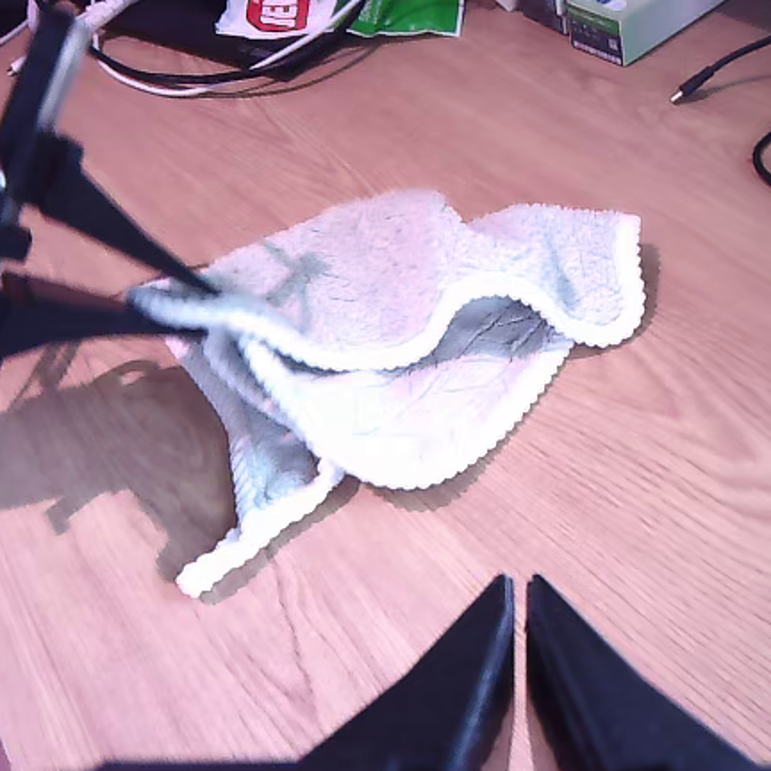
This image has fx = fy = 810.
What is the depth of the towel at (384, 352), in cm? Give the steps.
True size ~ 20.6 cm
Edges: (222, 419), (638, 248)
Size in pixels = sqrt((638 - 222)**2 + (419 - 248)**2) = 450 px
Depth = focal length * true size / size in pixels = 810 * 20.6 / 450 = 37.1 cm
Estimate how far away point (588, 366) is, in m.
0.36
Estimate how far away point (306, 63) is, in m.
0.58
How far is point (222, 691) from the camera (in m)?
0.29
